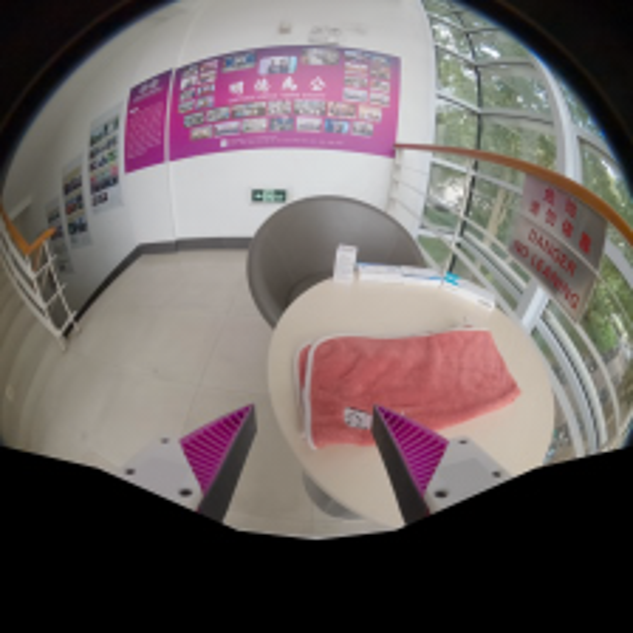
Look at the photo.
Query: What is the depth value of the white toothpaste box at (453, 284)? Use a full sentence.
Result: From the lens, the white toothpaste box at (453, 284) is about 0.558 m away.
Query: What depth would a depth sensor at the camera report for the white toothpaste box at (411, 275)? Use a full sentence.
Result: The white toothpaste box at (411, 275) sits 0.575 m from the camera.
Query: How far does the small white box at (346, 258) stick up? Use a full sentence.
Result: In this pose, the height of the small white box at (346, 258) is 0.074 m.
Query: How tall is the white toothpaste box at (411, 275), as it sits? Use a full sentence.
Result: As it sits, the white toothpaste box at (411, 275) is 0.021 m tall.
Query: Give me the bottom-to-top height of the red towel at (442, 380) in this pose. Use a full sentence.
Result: The red towel at (442, 380) stands 0.035 m high.
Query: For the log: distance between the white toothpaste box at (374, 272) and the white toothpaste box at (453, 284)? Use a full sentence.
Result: The estimated distance from the white toothpaste box at (453, 284) to the white toothpaste box at (374, 272) is 0.212 m.
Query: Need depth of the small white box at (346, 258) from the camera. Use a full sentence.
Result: Seen from the camera, the small white box at (346, 258) lies at a depth of 0.522 m.
